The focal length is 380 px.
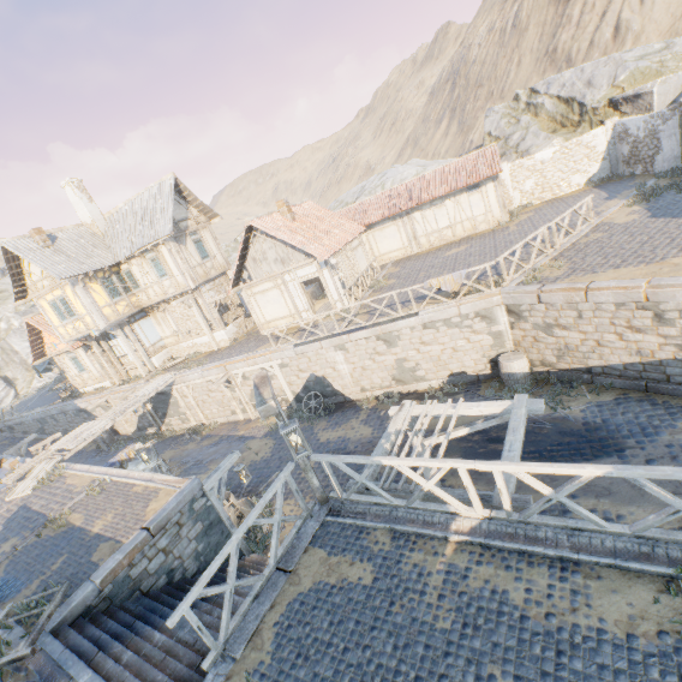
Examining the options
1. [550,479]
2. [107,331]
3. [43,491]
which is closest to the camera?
[550,479]

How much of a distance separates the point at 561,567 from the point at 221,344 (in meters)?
21.7

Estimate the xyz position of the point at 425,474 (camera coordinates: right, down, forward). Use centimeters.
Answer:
(236, 377, 1070)

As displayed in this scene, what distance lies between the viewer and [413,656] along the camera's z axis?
449cm

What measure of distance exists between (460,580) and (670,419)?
29.5 ft

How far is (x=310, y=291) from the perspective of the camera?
24.7 metres

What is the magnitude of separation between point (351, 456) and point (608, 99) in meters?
29.5

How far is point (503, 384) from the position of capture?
1474 centimetres

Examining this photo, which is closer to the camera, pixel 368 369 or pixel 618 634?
pixel 618 634

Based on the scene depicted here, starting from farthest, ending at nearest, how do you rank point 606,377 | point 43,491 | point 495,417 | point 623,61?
point 623,61, point 43,491, point 606,377, point 495,417

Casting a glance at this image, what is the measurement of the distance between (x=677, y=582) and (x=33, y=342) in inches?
1292

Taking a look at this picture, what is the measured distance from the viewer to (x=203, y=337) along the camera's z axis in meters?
24.0

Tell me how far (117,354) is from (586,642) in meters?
27.6

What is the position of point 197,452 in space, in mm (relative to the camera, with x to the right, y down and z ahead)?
(-7421, 5765, 19347)

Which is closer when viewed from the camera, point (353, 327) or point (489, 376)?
point (489, 376)

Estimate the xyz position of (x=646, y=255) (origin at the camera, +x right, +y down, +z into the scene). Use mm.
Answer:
(9464, -2629, 12399)

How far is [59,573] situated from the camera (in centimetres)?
865

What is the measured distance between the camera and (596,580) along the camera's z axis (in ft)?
15.0

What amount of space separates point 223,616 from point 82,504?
28.8ft

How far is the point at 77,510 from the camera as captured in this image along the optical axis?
36.7ft

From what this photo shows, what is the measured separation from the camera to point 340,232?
882 inches

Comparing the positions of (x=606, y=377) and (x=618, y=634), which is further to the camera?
(x=606, y=377)

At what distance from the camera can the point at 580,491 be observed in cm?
945
